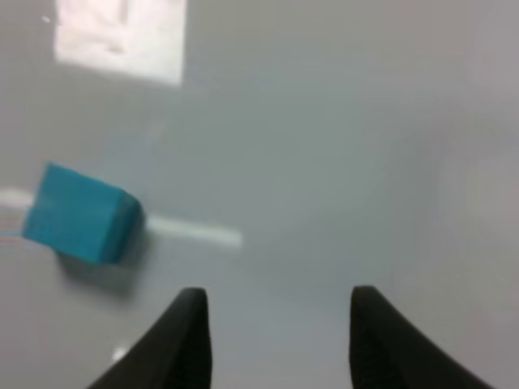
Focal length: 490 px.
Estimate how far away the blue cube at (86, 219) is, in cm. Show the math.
Actual size ≈ 5.7 cm
Opposite edges: (35, 200), (130, 235)
Size in pixels = √((130 − 35)² + (235 − 200)²) = 101 px
Depth = focal length × actual size ÷ size in pixels = 490 × 5.7 ÷ 101 = 27.7 cm
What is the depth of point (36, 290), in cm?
28.9
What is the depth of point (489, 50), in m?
0.321
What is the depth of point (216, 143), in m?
0.304
